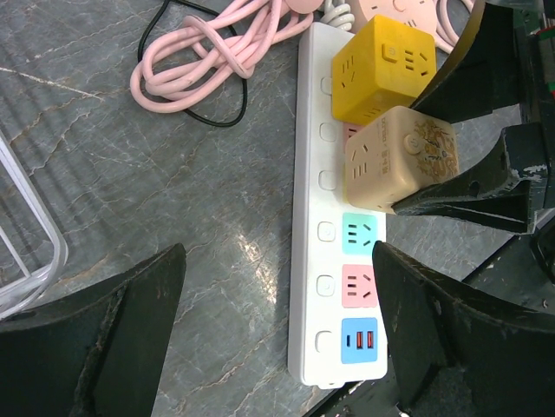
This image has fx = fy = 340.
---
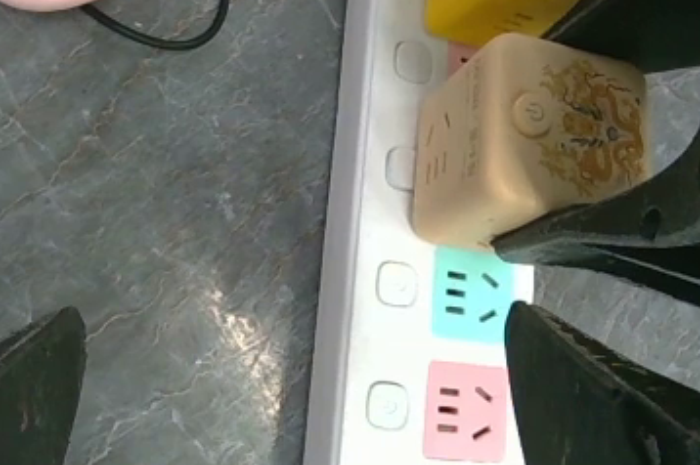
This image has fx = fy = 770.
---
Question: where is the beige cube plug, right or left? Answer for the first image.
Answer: right

